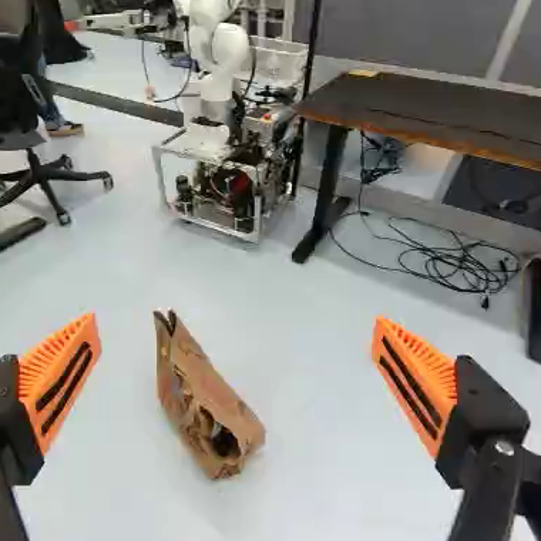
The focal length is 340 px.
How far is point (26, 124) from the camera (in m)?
1.328
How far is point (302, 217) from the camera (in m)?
1.718
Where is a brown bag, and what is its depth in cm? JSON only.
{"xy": [207, 402], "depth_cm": 71.6}
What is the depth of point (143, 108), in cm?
280.7
